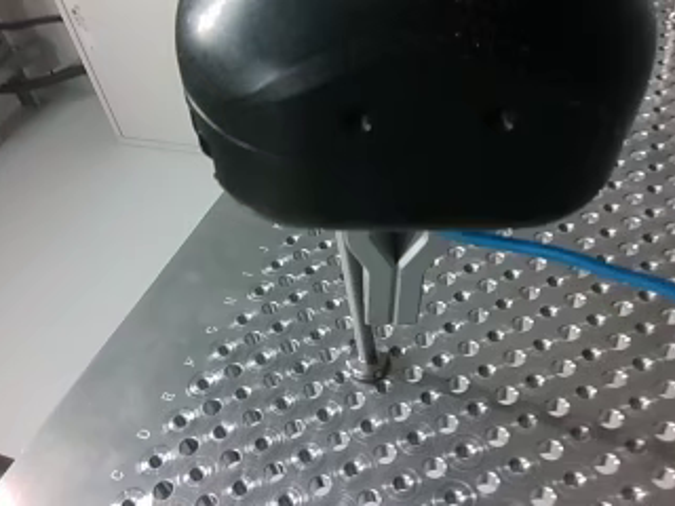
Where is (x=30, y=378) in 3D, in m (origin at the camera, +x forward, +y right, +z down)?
(1.261, -0.602, 0.246)

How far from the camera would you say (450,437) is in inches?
10.14

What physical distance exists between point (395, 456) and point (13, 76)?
207.3cm

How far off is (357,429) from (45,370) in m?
1.17

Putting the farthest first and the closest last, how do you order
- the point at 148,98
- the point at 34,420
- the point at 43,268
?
the point at 148,98 → the point at 43,268 → the point at 34,420

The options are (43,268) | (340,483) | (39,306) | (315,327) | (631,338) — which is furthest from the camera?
(43,268)

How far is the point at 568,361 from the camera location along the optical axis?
27.7 cm

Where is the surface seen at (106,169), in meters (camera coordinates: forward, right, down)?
(1.749, -0.625, -0.225)

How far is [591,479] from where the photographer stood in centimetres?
23.7

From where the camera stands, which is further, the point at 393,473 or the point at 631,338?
the point at 631,338

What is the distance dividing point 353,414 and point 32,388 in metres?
1.15

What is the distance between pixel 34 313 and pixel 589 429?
4.475 ft

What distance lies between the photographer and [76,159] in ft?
5.95

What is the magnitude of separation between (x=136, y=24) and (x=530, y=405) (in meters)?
1.47

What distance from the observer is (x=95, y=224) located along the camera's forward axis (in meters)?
1.58

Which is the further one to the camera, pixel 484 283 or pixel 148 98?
pixel 148 98

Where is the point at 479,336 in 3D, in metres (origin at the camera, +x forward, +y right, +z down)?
(0.294, 0.065, 0.038)

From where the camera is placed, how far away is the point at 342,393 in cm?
28.0

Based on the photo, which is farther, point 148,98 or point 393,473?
point 148,98

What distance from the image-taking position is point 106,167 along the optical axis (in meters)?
1.75

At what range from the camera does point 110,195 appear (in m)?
1.66

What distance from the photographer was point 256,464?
0.855 feet

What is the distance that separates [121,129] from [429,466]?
1.71 metres
